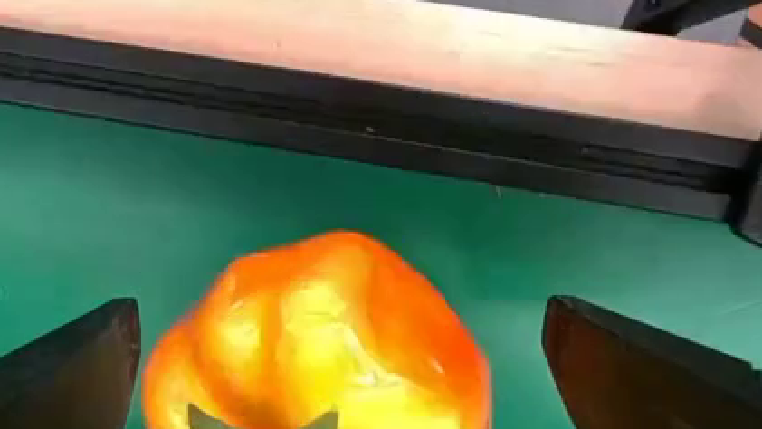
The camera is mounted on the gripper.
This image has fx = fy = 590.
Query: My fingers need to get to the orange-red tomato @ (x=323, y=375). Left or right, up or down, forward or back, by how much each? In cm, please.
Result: Left: 0.5 cm; down: 1.2 cm; forward: 0.1 cm.
